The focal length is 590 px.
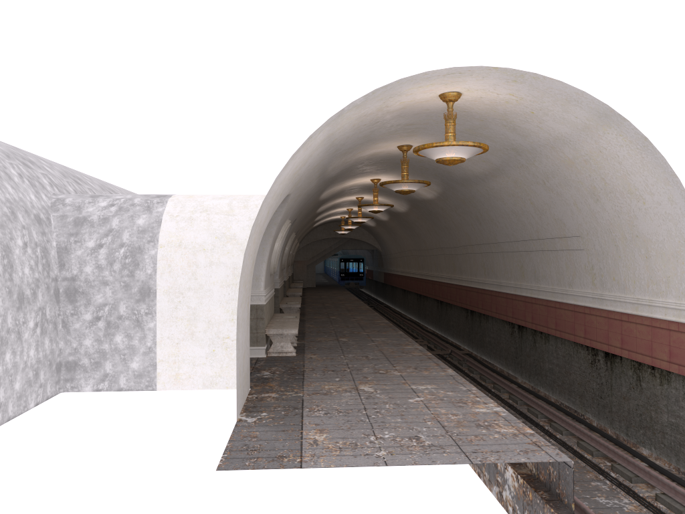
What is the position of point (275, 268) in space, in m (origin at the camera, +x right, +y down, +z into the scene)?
(-1.44, 0.24, 12.85)

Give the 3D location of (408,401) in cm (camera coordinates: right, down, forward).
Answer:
(83, 183, 752)

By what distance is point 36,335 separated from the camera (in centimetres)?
736

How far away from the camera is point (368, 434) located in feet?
20.1

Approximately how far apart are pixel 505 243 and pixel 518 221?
149 centimetres

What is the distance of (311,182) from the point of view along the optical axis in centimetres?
1119

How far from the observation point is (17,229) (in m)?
7.28

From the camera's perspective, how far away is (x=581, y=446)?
8.77 meters

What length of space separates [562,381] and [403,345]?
10.4 feet

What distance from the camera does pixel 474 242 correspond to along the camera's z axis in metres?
16.2

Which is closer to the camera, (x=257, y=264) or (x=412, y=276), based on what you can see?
(x=257, y=264)

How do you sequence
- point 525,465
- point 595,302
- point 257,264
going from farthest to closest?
1. point 257,264
2. point 595,302
3. point 525,465

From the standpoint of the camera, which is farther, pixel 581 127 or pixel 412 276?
pixel 412 276

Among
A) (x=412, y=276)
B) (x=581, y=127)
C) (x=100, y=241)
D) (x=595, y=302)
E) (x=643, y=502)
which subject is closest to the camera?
(x=643, y=502)

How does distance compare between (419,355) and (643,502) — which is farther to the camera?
(419,355)

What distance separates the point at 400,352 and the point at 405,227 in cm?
1329

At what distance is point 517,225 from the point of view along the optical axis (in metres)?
12.6

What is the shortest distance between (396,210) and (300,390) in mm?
14980

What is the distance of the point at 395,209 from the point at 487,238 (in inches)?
297

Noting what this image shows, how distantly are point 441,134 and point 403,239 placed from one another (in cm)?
1651

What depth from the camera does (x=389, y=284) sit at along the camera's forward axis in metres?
34.2

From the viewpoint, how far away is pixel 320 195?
52.0 feet

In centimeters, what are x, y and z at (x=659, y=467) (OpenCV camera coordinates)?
(417, 277, 780)
